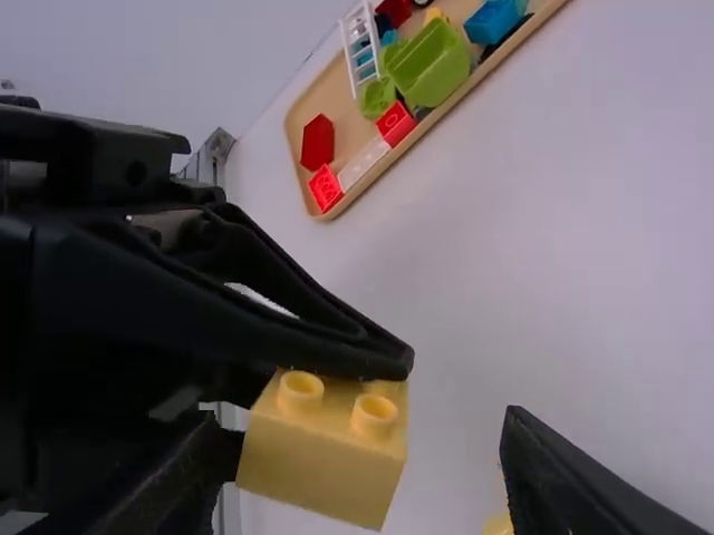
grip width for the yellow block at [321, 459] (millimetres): 31
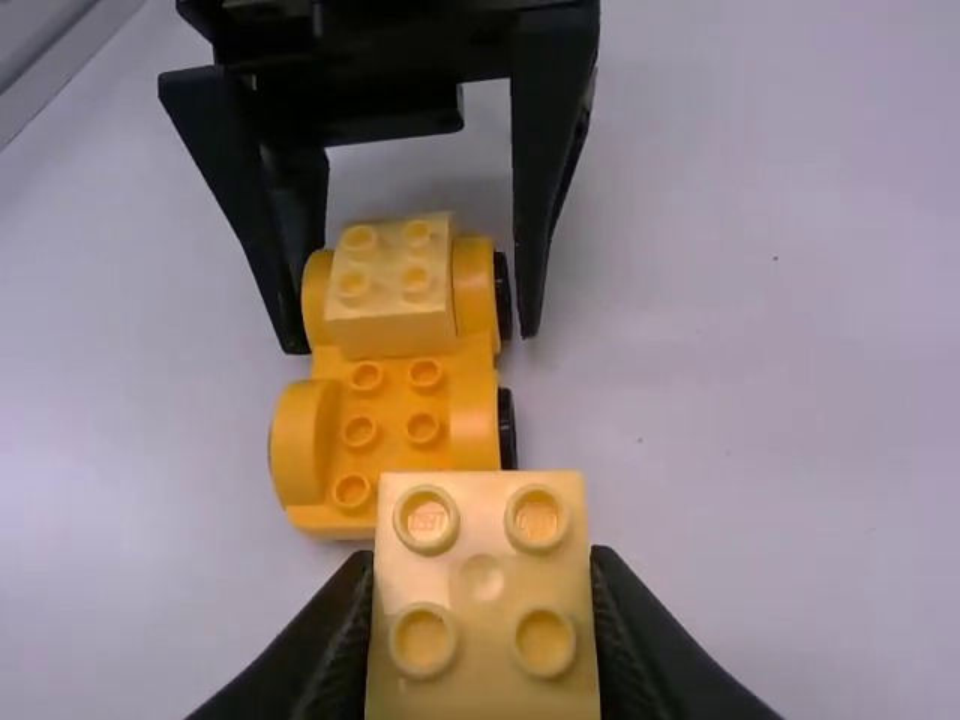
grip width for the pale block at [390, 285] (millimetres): 31
